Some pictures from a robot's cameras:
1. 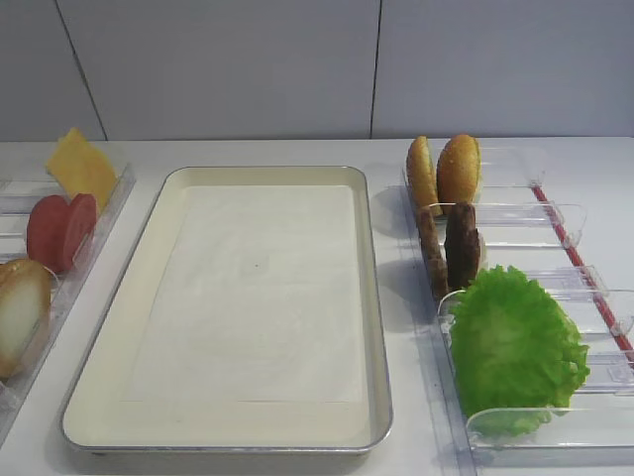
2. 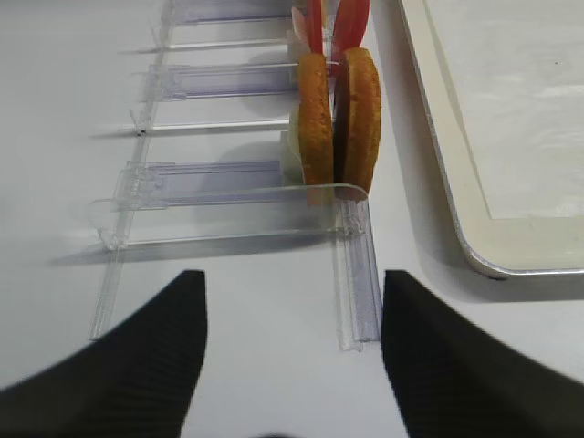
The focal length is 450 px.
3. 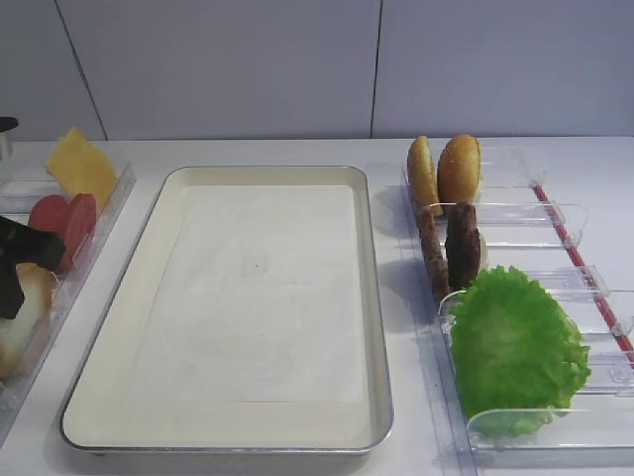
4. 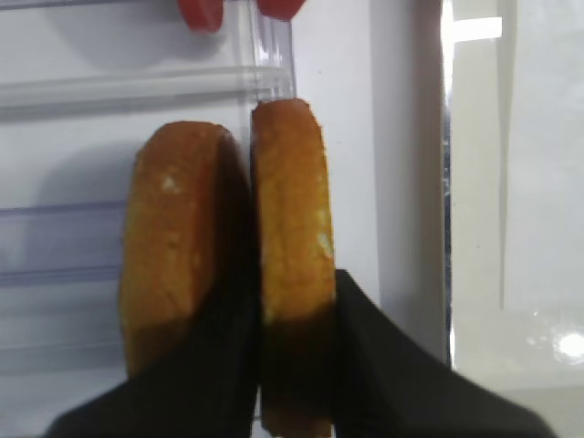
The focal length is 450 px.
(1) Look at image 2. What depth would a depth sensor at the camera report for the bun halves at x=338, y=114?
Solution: 282 mm
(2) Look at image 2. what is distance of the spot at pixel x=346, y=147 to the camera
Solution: 260 mm
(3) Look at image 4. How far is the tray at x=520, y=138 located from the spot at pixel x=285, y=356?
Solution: 148 mm
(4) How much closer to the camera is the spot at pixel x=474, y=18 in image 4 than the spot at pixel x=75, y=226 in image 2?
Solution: 152 mm
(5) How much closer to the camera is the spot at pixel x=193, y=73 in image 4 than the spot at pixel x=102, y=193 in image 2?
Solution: 163 mm
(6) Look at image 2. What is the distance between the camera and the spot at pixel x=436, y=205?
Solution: 325 mm
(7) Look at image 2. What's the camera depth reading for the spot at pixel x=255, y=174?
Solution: 349 mm
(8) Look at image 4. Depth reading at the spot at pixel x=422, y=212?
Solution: 197 mm
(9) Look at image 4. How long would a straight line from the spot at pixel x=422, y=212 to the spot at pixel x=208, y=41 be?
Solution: 116 mm
